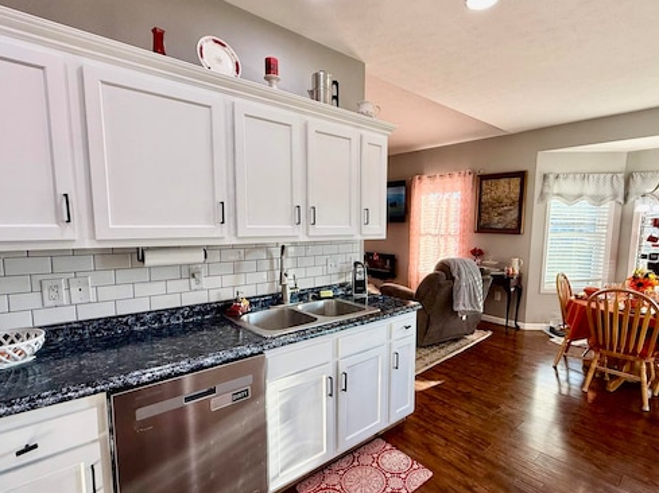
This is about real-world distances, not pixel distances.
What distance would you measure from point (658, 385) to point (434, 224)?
3.68 metres

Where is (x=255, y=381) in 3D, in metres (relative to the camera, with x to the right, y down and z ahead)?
(-0.34, 0.63, 1.62)

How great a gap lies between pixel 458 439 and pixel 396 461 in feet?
1.69

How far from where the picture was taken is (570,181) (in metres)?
4.46

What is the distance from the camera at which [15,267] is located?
160 cm

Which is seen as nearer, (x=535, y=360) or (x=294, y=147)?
(x=294, y=147)

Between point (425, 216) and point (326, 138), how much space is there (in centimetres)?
419

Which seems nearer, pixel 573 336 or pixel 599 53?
pixel 599 53

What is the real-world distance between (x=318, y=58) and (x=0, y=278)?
7.23ft

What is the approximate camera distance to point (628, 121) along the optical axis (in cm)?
365

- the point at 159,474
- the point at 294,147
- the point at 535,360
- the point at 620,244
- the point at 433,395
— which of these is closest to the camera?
the point at 159,474

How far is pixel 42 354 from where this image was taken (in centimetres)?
154

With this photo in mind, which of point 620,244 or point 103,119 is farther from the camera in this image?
point 620,244

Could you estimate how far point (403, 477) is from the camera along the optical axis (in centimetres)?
198

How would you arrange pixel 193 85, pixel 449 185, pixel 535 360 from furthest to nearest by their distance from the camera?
1. pixel 449 185
2. pixel 535 360
3. pixel 193 85

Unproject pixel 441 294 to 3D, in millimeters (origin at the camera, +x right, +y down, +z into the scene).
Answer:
(1224, 526, 3685)

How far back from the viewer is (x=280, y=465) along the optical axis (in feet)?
5.83

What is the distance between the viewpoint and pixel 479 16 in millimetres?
2095

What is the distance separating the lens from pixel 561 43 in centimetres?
235

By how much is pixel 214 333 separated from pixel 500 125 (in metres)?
4.31

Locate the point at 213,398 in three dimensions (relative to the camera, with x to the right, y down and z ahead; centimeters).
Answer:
(-49, 65, 151)

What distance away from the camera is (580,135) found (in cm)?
408

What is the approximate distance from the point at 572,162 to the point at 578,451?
12.4 feet
